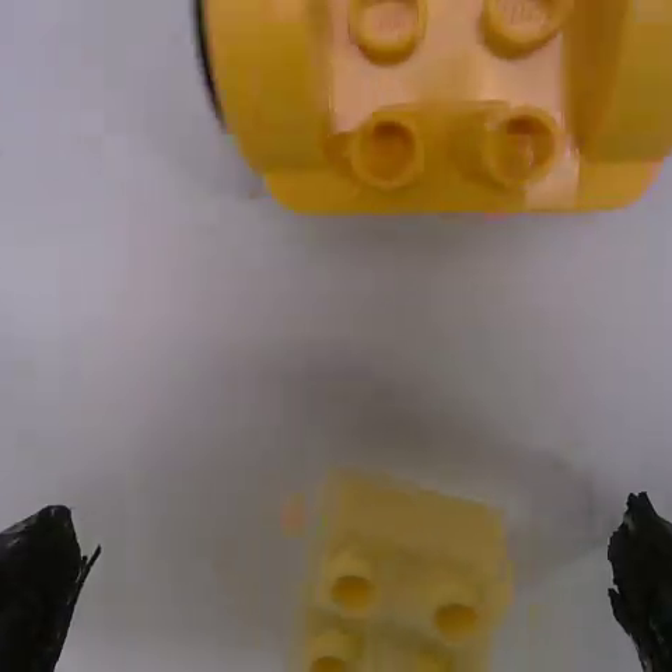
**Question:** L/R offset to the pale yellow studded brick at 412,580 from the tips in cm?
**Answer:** 1.1 cm to the right

